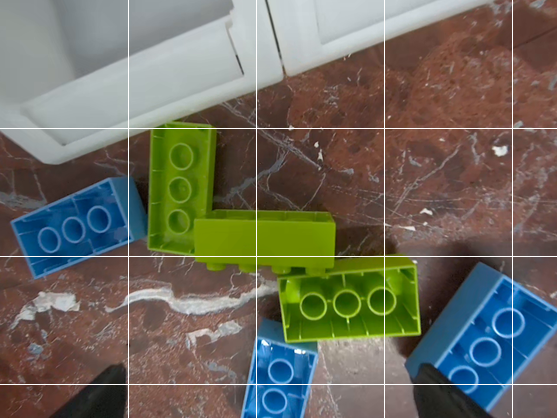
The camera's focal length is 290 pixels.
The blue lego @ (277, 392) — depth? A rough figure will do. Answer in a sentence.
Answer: The blue lego @ (277, 392) sits 151 millimetres from the camera.
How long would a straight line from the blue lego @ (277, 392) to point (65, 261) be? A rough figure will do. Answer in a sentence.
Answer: The actual distance between the blue lego @ (277, 392) and point (65, 261) is close to 132 millimetres.
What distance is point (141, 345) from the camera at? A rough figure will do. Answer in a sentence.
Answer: Relative to the camera, point (141, 345) sits at a depth of 178 millimetres.
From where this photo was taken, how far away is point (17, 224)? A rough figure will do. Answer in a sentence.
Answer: The distance from the camera to point (17, 224) is 151 millimetres.
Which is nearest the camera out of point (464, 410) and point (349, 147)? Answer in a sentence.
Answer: Of point (464, 410) and point (349, 147), the lower depth value goes to point (464, 410).
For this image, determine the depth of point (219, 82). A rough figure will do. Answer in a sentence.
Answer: Point (219, 82) lies at roughly 120 millimetres from the camera.
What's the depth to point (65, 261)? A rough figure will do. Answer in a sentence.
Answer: The distance between the lens and point (65, 261) is 155 millimetres.
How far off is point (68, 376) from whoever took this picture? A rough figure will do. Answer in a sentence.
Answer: The distance from the camera to point (68, 376) is 186 millimetres.
